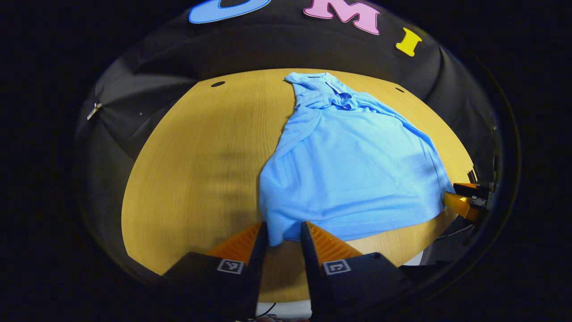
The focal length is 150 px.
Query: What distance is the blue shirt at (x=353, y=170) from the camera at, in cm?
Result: The estimated depth of the blue shirt at (x=353, y=170) from the camera is 18.2 centimetres.
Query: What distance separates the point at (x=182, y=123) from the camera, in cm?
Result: Relative to the camera, the point at (x=182, y=123) sits at a depth of 26.6 centimetres.
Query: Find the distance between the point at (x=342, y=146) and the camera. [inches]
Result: The point at (x=342, y=146) has a depth from the camera of 8.2 inches.
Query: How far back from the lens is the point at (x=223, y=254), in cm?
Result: The distance from the camera to the point at (x=223, y=254) is 7.5 centimetres.
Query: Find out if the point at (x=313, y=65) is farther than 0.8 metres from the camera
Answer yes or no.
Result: no
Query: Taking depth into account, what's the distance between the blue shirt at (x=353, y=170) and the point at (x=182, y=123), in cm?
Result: Measured in 3D, the distance from the blue shirt at (x=353, y=170) to the point at (x=182, y=123) is 37.2 centimetres.
